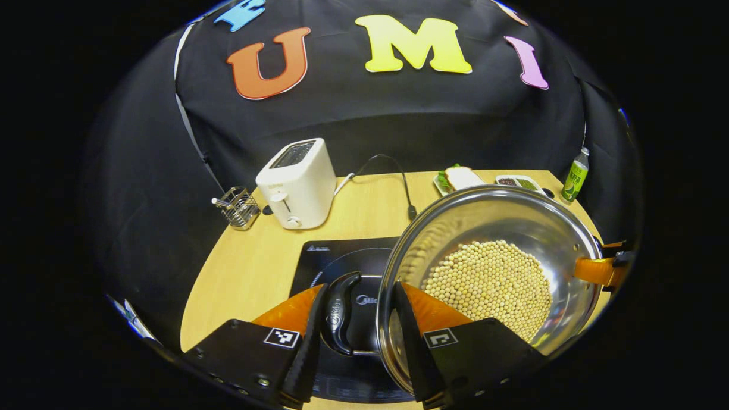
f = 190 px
[request] So how far away from us is point column 273, row 267 in this picture? No need to be exact. Spell it out.
[reply] thirty-four centimetres
[request] Find which of the black induction cooktop at column 336, row 259 and point column 509, row 156 lies farther from the camera.
[reply] point column 509, row 156
[request] Point column 417, row 169 is how far from the camera? No need to be exact. Spell it out.
[reply] sixty-four centimetres
[request] How far does the camera sit from the steel pot at column 494, row 220? No need to be exact. Spell it out.
[reply] twenty centimetres
[request] Estimate how far from the lens the white toaster at column 297, row 182 is. No need to be exact. Spell it out.
[reply] thirty-four centimetres
